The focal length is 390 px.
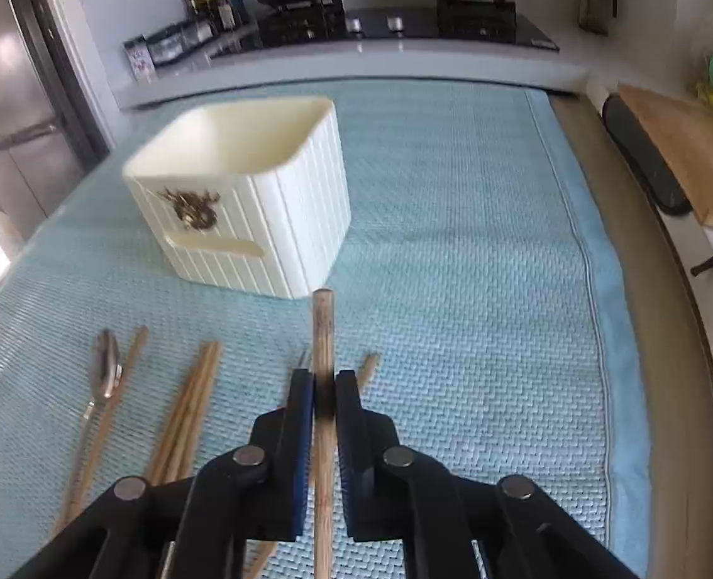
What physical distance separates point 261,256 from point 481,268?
181 mm

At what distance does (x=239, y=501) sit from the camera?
0.06 meters

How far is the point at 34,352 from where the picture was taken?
30.5 centimetres

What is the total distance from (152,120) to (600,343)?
0.82 m

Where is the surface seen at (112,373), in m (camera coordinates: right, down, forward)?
(-0.202, 0.072, 0.272)

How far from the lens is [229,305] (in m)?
0.32

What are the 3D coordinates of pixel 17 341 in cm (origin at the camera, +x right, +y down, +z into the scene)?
(-38.9, 6.5, 31.6)

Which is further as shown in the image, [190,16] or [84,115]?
[190,16]

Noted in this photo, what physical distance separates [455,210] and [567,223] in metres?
0.12

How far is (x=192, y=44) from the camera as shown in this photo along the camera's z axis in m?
0.82

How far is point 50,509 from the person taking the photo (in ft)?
0.65

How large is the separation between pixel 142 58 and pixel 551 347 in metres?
0.99

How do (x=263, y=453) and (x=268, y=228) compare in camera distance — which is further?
(x=268, y=228)

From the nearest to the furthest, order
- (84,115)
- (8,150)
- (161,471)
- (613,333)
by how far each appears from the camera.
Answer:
1. (161,471)
2. (613,333)
3. (84,115)
4. (8,150)

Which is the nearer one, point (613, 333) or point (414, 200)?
point (613, 333)

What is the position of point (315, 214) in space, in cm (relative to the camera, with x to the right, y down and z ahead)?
(-3.0, -5.6, 28.5)

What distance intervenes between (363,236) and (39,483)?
0.38 meters

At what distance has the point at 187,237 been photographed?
0.29 meters

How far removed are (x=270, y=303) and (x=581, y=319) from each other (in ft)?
0.86

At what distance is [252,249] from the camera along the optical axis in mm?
282

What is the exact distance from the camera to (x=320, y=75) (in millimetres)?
630

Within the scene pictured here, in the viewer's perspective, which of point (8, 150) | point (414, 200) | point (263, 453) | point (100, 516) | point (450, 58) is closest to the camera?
point (100, 516)

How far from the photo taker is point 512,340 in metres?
0.28
